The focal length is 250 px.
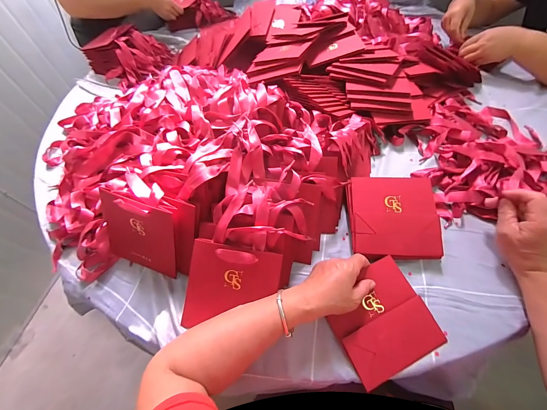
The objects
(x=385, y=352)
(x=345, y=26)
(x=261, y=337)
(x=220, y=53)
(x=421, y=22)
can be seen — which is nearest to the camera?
(x=261, y=337)

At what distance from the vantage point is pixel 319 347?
1.207ft

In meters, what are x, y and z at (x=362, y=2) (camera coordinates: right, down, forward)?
(0.275, -0.625, 0.767)

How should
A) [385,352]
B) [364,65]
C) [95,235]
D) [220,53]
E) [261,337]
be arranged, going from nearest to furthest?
[261,337] → [385,352] → [95,235] → [364,65] → [220,53]

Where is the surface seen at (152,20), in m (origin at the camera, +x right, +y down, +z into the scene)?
(-0.476, -0.723, 0.978)

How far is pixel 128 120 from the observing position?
1.785 ft

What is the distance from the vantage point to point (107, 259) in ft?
1.460

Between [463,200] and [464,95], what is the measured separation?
361 mm

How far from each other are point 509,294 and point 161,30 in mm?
1329

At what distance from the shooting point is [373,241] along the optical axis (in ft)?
1.363

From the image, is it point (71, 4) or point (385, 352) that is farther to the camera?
point (71, 4)

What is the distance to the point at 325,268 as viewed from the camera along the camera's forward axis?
36.9 cm

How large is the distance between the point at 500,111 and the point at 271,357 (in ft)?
2.465

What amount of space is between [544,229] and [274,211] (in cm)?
38.6

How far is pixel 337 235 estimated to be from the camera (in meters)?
0.461

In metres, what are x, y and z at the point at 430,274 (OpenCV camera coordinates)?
(0.262, 0.117, 0.417)

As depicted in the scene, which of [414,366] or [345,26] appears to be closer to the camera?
[414,366]

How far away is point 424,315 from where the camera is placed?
371mm

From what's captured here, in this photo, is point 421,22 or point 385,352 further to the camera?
point 421,22

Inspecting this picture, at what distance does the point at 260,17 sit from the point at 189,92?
0.347 m

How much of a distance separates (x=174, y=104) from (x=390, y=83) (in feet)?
1.587

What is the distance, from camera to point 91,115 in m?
0.631

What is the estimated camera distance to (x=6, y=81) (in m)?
1.127
